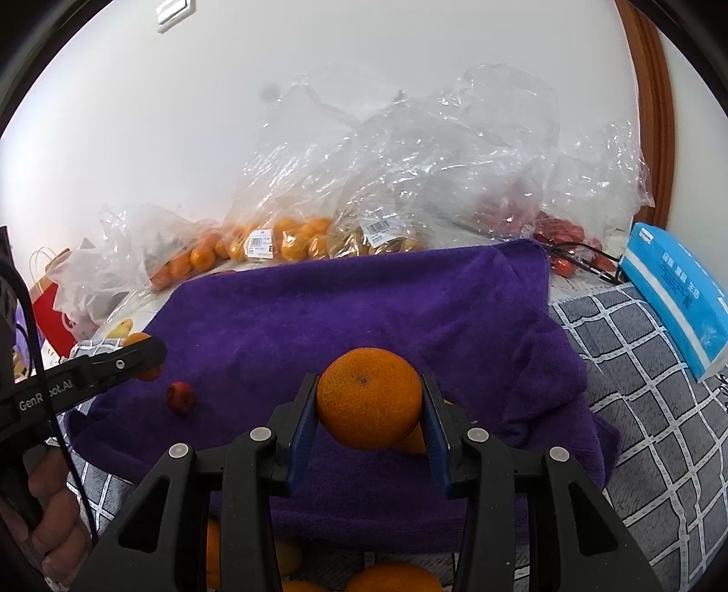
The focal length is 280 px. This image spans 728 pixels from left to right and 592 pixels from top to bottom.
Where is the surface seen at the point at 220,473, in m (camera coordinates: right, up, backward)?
(-0.041, -0.045, -0.060)

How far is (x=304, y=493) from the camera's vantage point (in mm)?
119

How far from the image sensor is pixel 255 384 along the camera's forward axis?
0.603ft

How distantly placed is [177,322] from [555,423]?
12.15 inches

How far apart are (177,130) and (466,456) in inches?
21.83

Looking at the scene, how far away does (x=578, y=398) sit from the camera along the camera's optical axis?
0.10 metres

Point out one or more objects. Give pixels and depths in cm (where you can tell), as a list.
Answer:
- bag (559, 237): 24.7 cm
- red fruit (181, 398): 15.9 cm
- bigger orange (368, 401): 9.1 cm
- blue tissue pack (673, 296)

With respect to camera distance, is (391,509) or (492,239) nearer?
(391,509)

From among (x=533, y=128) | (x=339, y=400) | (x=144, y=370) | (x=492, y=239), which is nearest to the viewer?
(x=339, y=400)

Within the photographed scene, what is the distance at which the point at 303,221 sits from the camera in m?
0.33

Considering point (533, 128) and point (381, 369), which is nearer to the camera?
point (381, 369)

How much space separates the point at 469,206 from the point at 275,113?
0.24 meters

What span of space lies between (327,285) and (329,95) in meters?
0.28

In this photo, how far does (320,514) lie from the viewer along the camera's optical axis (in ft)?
0.36

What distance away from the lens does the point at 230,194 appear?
38.9cm

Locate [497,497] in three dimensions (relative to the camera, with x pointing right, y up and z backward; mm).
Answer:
(30, -43, -49)

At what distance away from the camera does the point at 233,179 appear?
37.6cm

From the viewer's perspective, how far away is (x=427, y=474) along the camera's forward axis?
12.0 cm
